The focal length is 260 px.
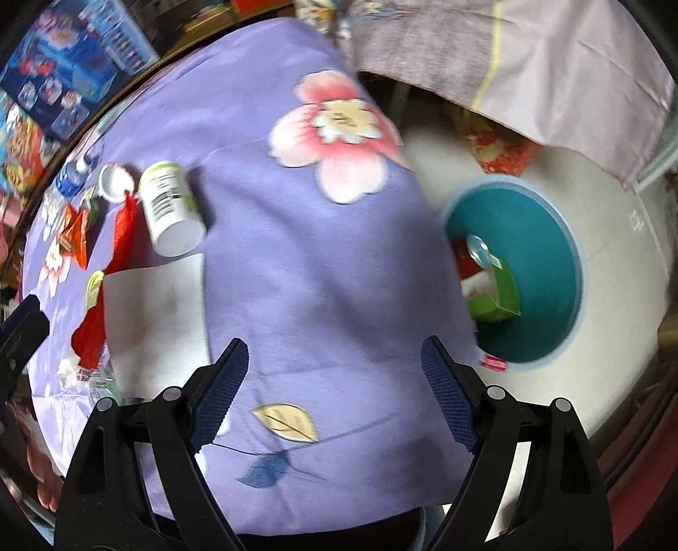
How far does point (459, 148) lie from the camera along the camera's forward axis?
0.76 m

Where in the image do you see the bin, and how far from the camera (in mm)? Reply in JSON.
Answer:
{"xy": [547, 271], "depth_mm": 292}

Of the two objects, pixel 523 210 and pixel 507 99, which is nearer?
pixel 523 210

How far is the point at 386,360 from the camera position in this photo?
171 millimetres

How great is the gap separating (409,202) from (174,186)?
20.5 centimetres

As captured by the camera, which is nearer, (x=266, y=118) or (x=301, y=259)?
(x=301, y=259)

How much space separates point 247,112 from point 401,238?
0.22 meters

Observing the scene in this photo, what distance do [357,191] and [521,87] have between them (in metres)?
0.44

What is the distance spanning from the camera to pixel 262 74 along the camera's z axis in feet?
0.80

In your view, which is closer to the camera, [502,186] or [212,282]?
[212,282]

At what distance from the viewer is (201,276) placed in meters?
0.21

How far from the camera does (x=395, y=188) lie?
0.639 feet

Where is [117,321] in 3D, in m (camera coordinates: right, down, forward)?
(-0.217, 0.049, 0.189)

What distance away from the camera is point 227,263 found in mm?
209

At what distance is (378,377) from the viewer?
169 millimetres

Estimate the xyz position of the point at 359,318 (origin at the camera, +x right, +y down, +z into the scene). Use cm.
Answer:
(1.7, 3.2, 18.0)

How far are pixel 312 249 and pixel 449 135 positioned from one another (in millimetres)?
856

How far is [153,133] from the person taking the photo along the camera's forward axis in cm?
27.2
